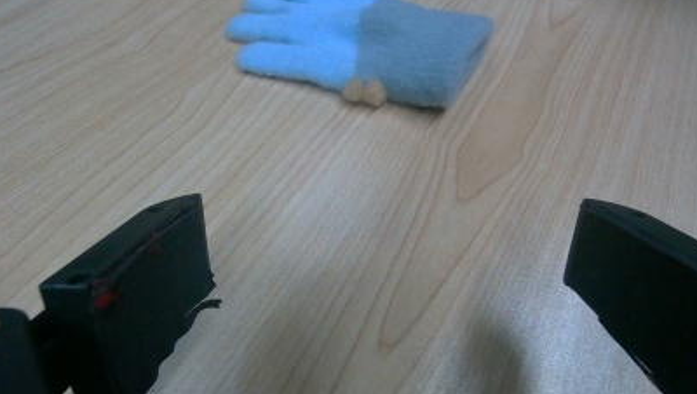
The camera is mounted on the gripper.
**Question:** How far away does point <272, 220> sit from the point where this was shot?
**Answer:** about 0.13m

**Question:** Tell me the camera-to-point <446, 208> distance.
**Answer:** about 0.13m

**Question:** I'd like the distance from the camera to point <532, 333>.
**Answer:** about 0.11m

